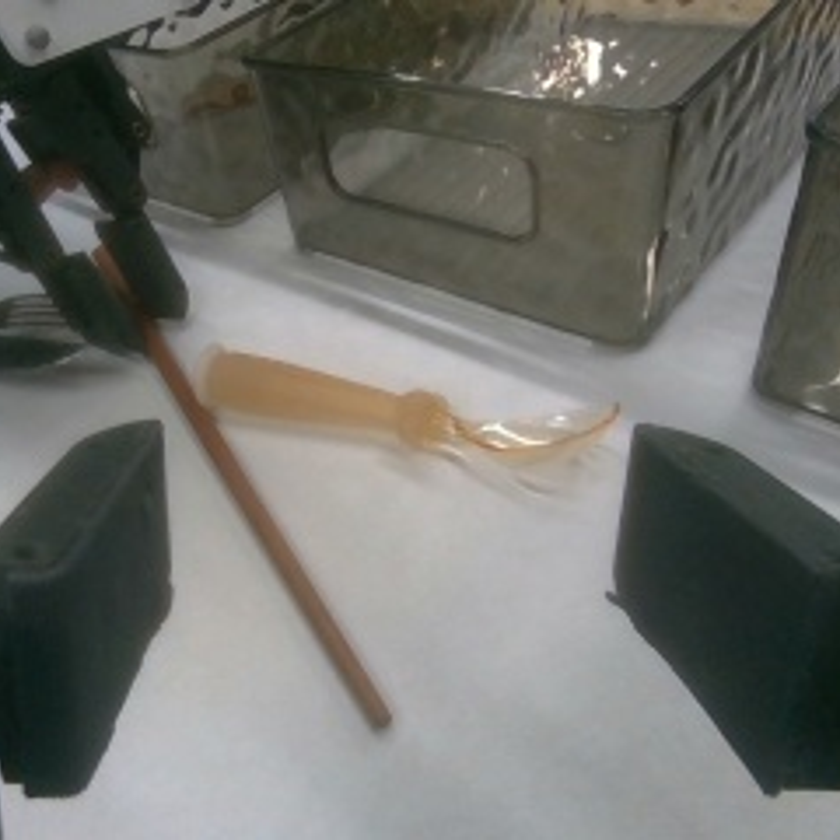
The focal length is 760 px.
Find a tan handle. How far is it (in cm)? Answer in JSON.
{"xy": [257, 386], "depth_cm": 24.5}
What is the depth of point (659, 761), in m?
0.152
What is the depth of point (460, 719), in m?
0.165
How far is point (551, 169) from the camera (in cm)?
20.9
